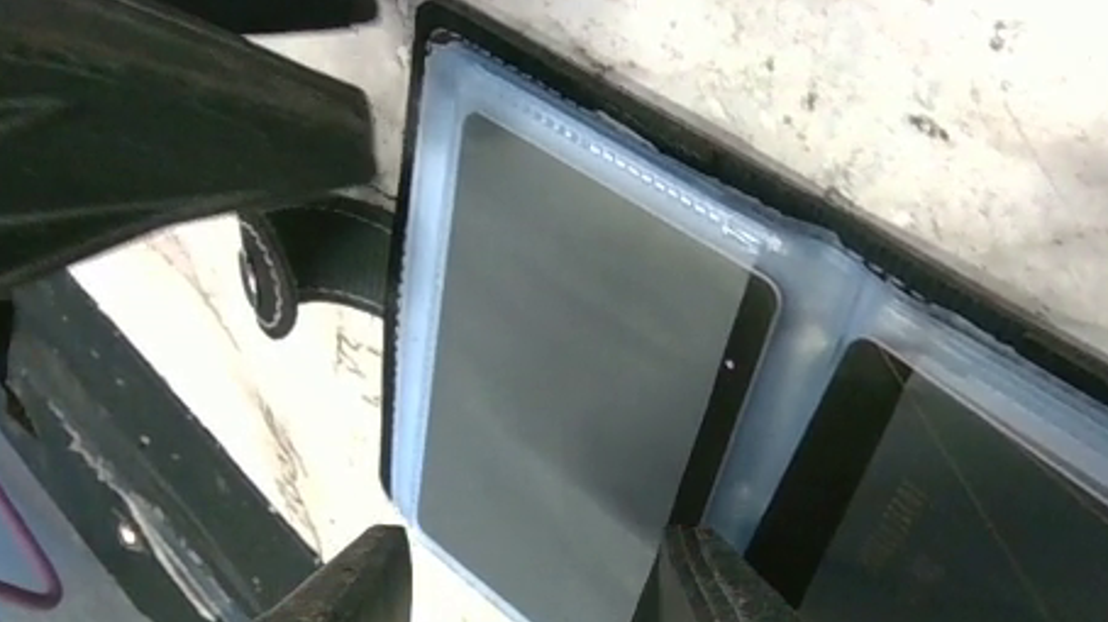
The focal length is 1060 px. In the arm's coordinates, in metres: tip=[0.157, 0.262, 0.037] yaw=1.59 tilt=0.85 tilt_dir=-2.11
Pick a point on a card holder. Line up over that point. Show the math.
Card holder: at (813, 286)
Going straight down, the gripper lands at: (614, 501)
Error right in the picture: about 0.031 m
Error up in the picture: about 0.042 m
Picture right, in the arm's axes = (cos(yaw), sin(yaw)) = (cos(1.59), sin(1.59)) = (-0.019, 1.000)
Picture up, in the arm's axes = (-sin(yaw), cos(yaw)) = (-1.000, -0.019)
Move = error right * picture right + error up * picture up = 0.031 * (-0.019, 1.000) + 0.042 * (-1.000, -0.019) = (-0.043, 0.030) m
New position = tip + move = (0.157, 0.262) + (-0.043, 0.030) = (0.114, 0.292) m
Distance to move = sqrt((-0.043)^2 + 0.030^2) = 0.052 m
Already lined up (within 0.02 m)? 0.052 >= 0.02, so no
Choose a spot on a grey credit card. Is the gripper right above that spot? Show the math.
Grey credit card: at (582, 359)
Going straight down, the gripper lands at: (614, 501)
Error right in the picture: about -0.006 m
Error up in the picture: about 0.022 m
Picture right, in the arm's axes = (cos(yaw), sin(yaw)) = (cos(1.59), sin(1.59)) = (-0.019, 1.000)
Picture up, in the arm's axes = (-sin(yaw), cos(yaw)) = (-1.000, -0.019)
Move = error right * picture right + error up * picture up = -0.006 * (-0.019, 1.000) + 0.022 * (-1.000, -0.019) = (-0.022, -0.006) m
New position = tip + move = (0.157, 0.262) + (-0.022, -0.006) = (0.135, 0.256) m
Distance to move = sqrt((-0.022)^2 + (-0.006)^2) = 0.023 m
Lined up (within 0.02 m)? 0.023 >= 0.02, so no
